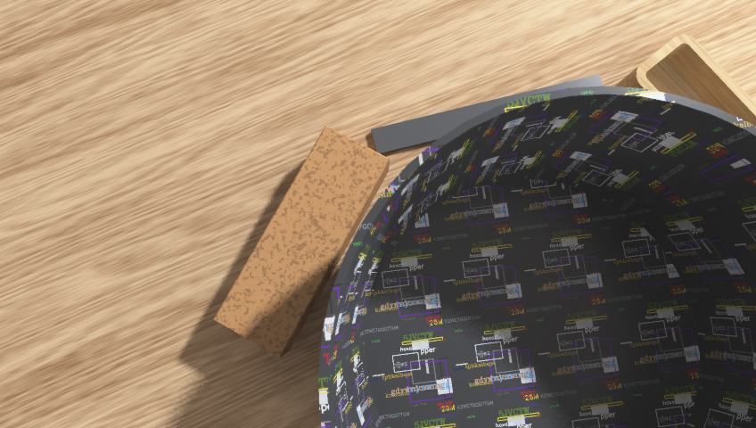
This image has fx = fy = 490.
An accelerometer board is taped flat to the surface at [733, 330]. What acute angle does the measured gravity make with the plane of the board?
8°
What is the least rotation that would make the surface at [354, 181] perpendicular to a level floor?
90°
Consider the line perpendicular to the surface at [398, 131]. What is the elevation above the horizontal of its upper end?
90°
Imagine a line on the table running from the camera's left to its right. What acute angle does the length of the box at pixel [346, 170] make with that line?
62°
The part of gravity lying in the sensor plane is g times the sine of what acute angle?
8°
